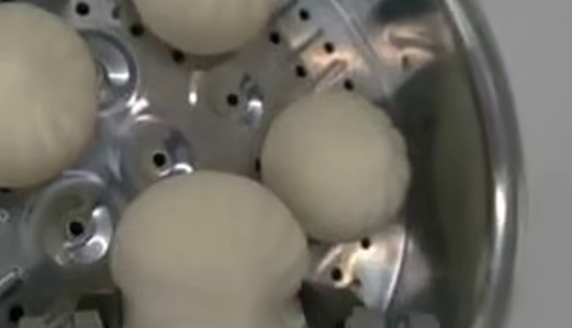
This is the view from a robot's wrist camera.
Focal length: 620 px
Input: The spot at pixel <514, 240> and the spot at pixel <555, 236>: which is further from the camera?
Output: Depth comparison of the spot at pixel <514, 240> and the spot at pixel <555, 236>: the farther is the spot at pixel <555, 236>.
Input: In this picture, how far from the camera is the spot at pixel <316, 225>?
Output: The z-distance from the camera to the spot at pixel <316, 225> is 29.6 cm.
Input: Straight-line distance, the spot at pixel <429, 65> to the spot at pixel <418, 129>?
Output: The Euclidean distance from the spot at pixel <429, 65> to the spot at pixel <418, 129> measures 3.2 cm.
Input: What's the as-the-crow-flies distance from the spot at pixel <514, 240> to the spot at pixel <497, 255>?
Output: The distance separating the spot at pixel <514, 240> and the spot at pixel <497, 255> is roughly 1.0 cm.
